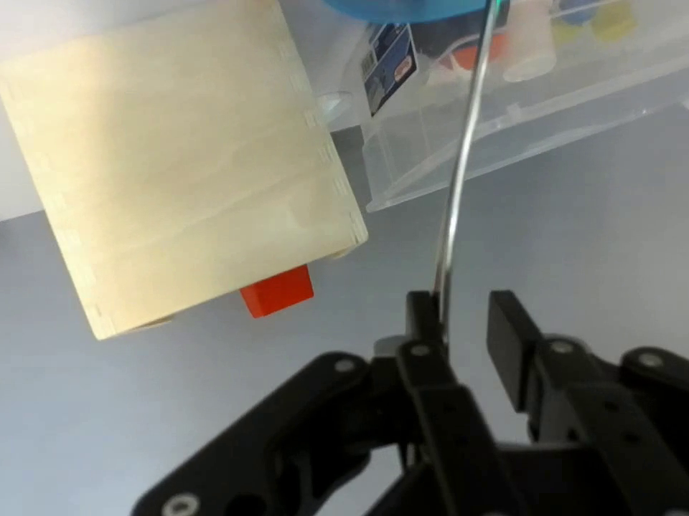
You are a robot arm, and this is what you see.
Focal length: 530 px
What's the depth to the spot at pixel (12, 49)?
0.256 meters
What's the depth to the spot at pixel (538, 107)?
0.254 meters
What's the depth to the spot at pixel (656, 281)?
0.655 meters
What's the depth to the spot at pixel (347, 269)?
0.563 meters
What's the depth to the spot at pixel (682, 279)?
0.665 meters
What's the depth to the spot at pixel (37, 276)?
0.503 meters
